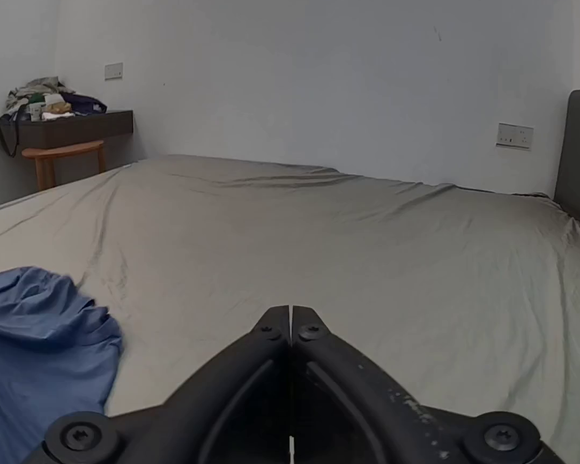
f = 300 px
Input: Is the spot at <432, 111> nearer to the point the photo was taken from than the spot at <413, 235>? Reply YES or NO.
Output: NO
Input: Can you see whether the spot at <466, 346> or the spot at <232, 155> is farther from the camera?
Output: spot at <232, 155>
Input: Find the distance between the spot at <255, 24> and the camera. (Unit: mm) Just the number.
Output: 1174
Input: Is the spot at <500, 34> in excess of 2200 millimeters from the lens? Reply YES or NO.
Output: NO
